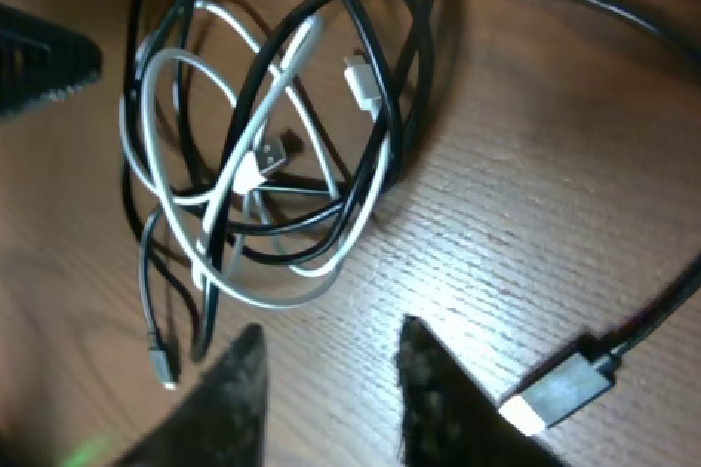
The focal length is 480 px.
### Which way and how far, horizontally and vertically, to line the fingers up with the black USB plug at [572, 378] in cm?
8 to the right / 4 down

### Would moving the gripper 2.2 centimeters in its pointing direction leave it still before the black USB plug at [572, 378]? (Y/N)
Y.

